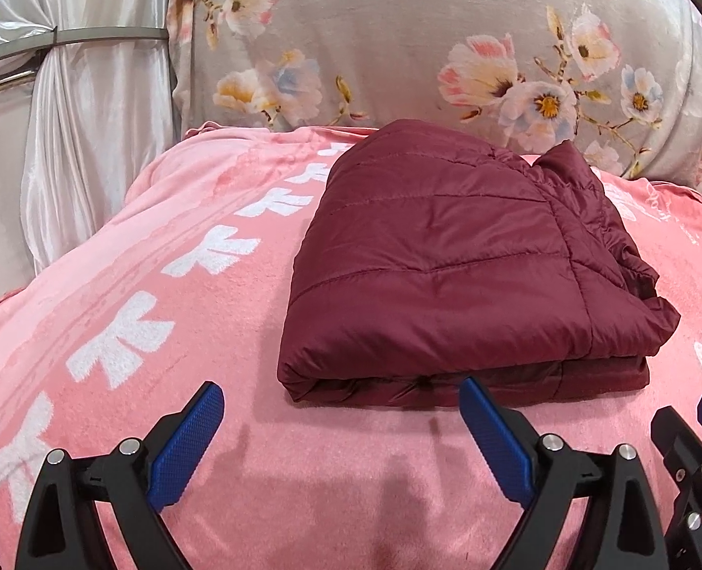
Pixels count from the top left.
Input: Is it pixel (x=431, y=162) or pixel (x=205, y=108) that's farther from the camera?
Output: pixel (x=205, y=108)
Input: Is it pixel (x=226, y=183) or pixel (x=335, y=548) that's farther from the camera?
Output: pixel (x=226, y=183)
Input: Is it pixel (x=360, y=458) or pixel (x=198, y=83) that's farther from the camera?
Output: pixel (x=198, y=83)
Input: How far back from the lens is pixel (x=506, y=140) in cm?
Output: roughly 60.6 centimetres
